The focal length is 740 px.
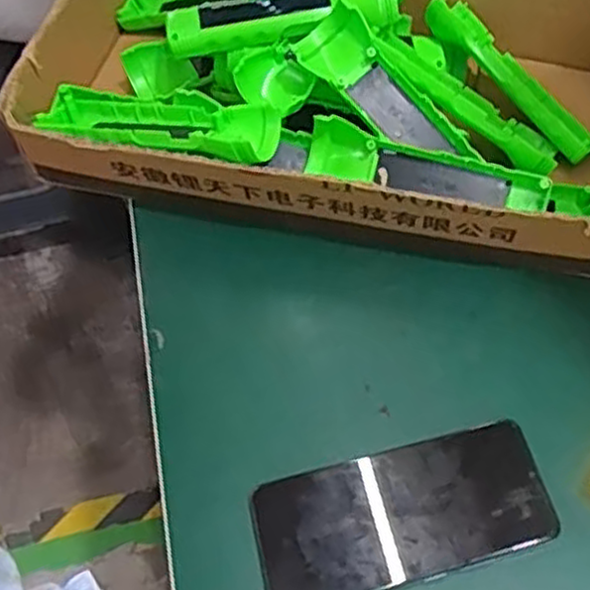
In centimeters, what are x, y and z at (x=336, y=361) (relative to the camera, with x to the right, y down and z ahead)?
(2.7, 4.3, 47.6)

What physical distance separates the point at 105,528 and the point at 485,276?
0.835 meters

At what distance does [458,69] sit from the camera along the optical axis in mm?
591

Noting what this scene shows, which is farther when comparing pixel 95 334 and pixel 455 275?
pixel 95 334

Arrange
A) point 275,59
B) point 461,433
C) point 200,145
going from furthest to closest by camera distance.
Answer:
point 275,59 → point 200,145 → point 461,433

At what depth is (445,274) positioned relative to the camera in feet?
1.666

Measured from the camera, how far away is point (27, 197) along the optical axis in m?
1.228

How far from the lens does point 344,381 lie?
468 millimetres

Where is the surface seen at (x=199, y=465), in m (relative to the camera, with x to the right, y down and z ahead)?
(-0.054, 0.099, 0.439)

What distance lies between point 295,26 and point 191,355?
241 millimetres

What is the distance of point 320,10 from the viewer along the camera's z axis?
52.0cm

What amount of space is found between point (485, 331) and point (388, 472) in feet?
0.398

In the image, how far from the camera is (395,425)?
0.447m

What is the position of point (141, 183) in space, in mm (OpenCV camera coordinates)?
(-105, -77, 524)

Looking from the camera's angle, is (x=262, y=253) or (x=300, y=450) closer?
(x=300, y=450)

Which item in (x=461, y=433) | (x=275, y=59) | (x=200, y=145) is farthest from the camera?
(x=275, y=59)

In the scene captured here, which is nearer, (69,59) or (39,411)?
(69,59)

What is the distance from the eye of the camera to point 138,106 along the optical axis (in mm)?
525

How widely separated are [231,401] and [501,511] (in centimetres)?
17.4

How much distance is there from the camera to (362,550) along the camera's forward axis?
1.313ft

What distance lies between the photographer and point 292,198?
1.619ft

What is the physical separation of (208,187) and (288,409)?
0.158 m

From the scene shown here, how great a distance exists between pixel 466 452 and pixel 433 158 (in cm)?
19.5
